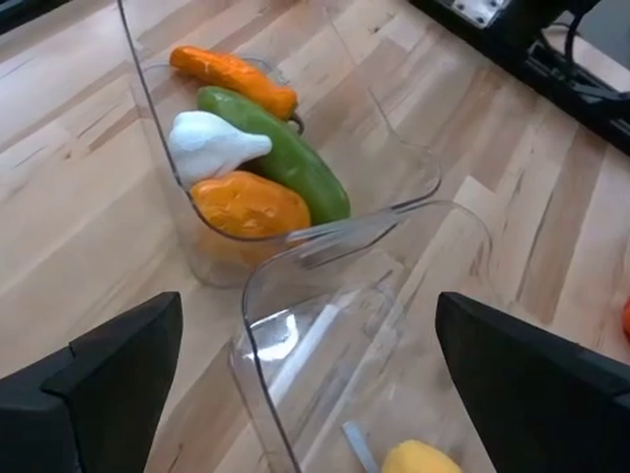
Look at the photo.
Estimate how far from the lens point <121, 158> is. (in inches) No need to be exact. The depth is 13 in.
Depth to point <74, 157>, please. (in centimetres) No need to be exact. I'd estimate 32 cm.
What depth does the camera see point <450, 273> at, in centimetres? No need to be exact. It's roughly 39 cm from the lens.
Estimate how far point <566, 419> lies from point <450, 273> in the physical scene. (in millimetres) About 333 mm.
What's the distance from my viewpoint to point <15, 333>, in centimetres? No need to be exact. Somewhere near 25 cm.
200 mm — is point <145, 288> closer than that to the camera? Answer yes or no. no
